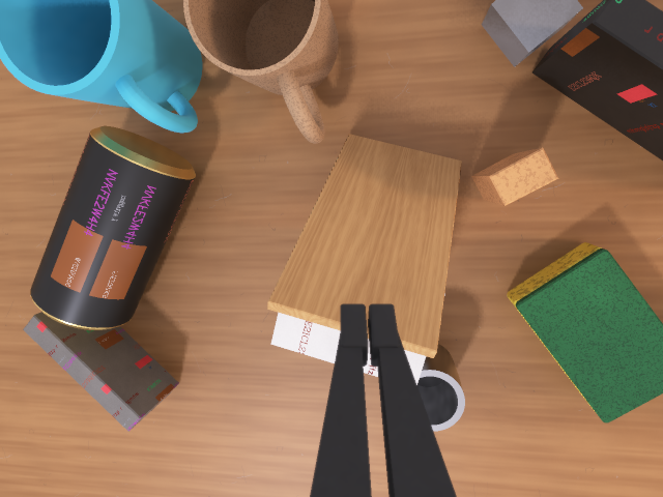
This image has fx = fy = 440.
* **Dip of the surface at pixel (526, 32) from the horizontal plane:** 0°
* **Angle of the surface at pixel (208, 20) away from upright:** 2°
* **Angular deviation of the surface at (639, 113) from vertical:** 0°
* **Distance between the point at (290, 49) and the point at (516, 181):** 16.8 cm
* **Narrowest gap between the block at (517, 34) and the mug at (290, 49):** 8.7 cm
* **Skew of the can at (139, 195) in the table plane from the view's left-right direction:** 62°
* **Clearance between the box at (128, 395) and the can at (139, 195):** 1.2 cm
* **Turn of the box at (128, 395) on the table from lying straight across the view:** 43°
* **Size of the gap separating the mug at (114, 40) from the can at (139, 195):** 1.4 cm
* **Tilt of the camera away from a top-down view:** 13°
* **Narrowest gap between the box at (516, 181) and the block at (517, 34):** 5.2 cm
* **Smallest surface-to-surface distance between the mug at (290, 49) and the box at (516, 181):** 9.2 cm
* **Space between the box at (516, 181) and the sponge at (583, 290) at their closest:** 5.4 cm
